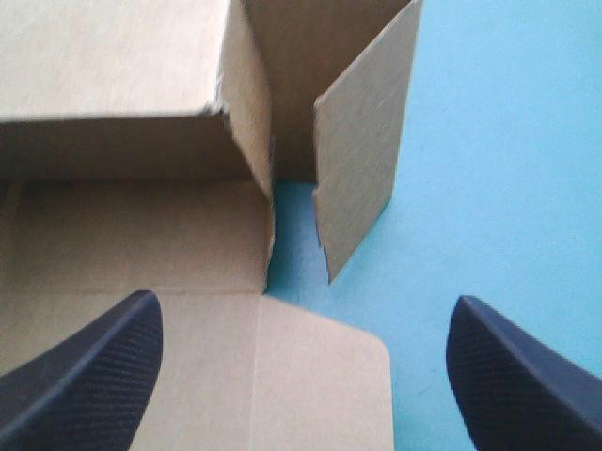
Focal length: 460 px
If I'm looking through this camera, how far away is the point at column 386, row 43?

~0.212 metres.

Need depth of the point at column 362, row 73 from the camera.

~0.207 metres.

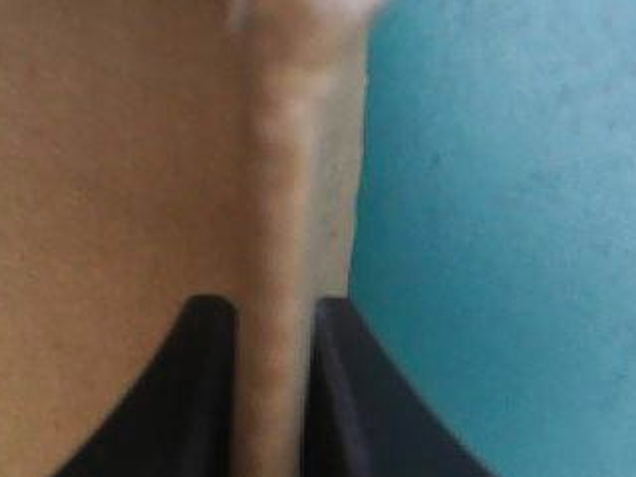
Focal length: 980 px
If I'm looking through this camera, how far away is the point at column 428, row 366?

~0.229 metres.

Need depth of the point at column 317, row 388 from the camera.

~0.103 metres.

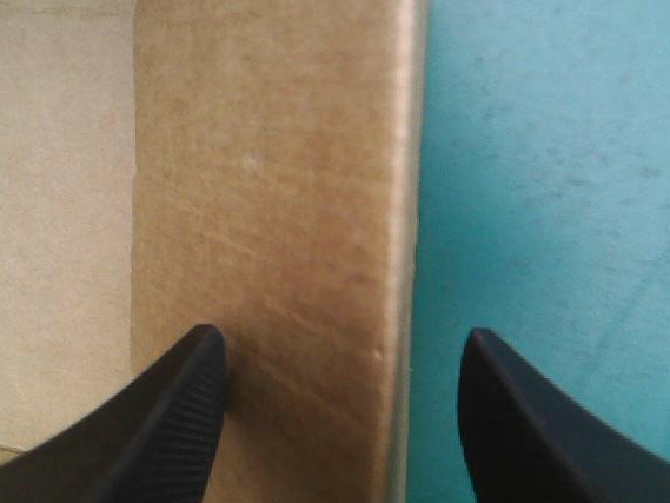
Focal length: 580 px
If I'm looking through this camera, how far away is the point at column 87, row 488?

~0.067 metres.

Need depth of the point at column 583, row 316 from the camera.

~0.186 metres.

